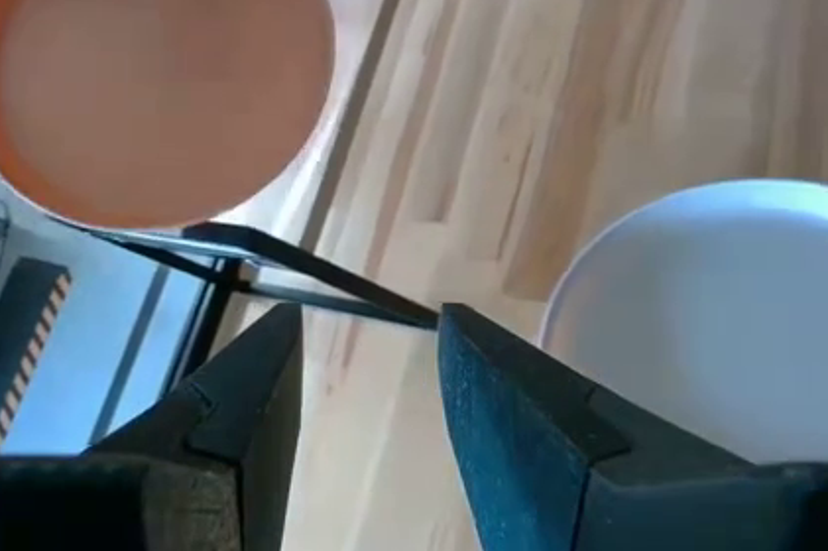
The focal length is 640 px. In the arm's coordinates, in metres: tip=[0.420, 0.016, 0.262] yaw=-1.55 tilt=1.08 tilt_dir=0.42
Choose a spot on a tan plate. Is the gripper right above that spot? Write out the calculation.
Tan plate: pixel (148, 42)
Spot straight below the gripper: (696, 528)
Offset right in the image ≈ -0.153 m
Offset up in the image ≈ 0.221 m
Image right, in the arm's axes = (cos(yaw), sin(yaw)) = (cos(-1.55), sin(-1.55)) = (0.021, -1.000)
Image up, in the arm's axes = (-sin(yaw), cos(yaw)) = (1.000, 0.021)
Move = offset right · image right + offset up · image up = -0.153 · (0.021, -1.000) + 0.221 · (1.000, 0.021) = (0.218, 0.158) m
Target = tip + move = (0.420, 0.016) + (0.218, 0.158) = (0.638, 0.174) m
Distance to move = √(0.218² + 0.158²) = 0.269 m
Lined up (within 0.02 m)? 0.269 ≥ 0.02, so no
